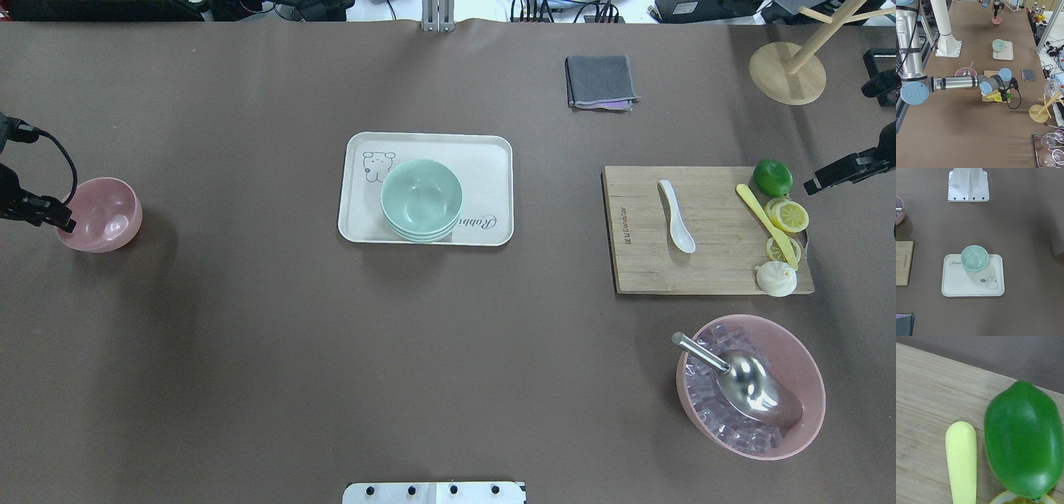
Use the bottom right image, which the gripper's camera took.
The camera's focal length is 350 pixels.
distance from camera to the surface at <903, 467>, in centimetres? 26.8
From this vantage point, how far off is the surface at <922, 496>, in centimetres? 26.4
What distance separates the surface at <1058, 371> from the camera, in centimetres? 26.1
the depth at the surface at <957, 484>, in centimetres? 24.9
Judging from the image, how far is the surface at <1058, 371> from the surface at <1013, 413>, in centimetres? 7.5
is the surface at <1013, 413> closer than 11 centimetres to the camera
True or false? false
